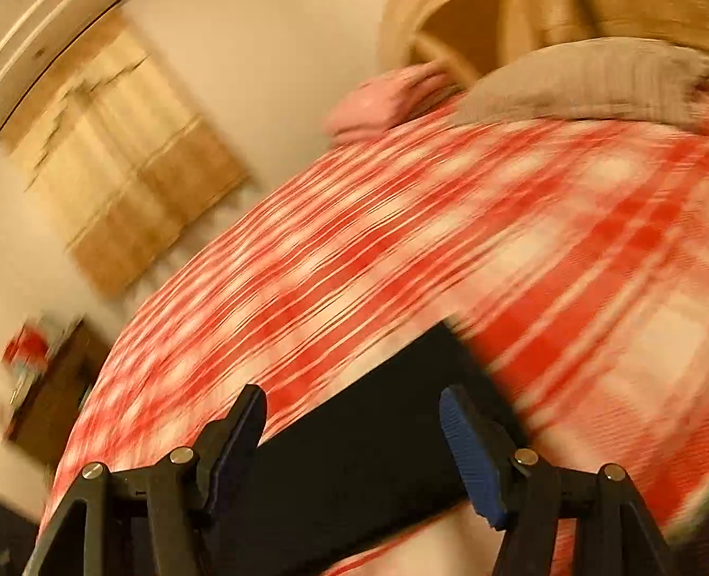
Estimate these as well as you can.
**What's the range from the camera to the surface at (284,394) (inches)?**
13.4 in, roughly.

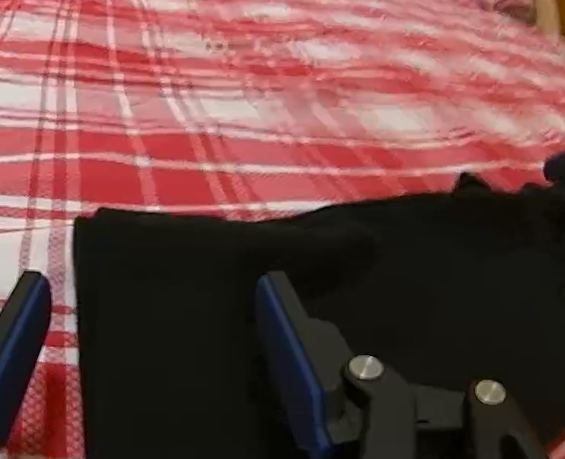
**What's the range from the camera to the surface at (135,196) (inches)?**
8.4 in, roughly.

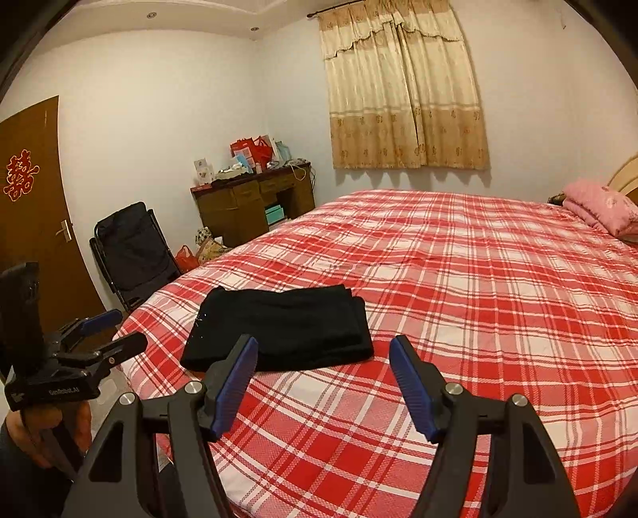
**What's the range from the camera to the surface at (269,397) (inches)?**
11.7 in, roughly.

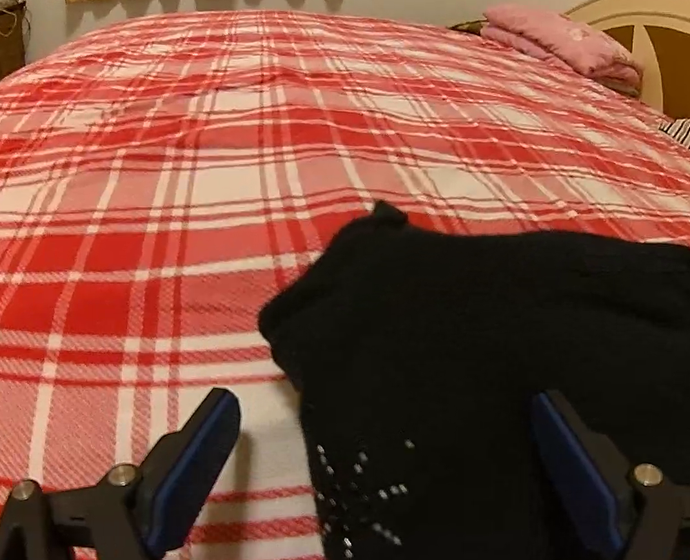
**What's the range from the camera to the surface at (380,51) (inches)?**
25.4 in, roughly.

